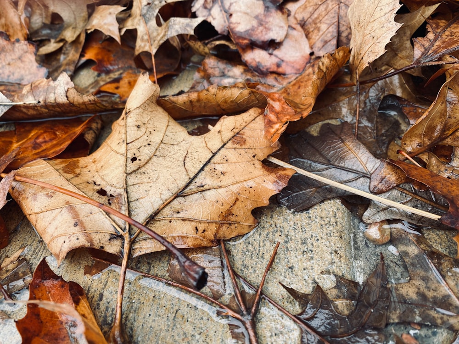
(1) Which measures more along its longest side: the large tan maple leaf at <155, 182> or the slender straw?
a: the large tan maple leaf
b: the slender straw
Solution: a
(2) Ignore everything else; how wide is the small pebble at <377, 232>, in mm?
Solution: 11 millimetres.
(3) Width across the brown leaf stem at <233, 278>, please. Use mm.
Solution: 2 millimetres.
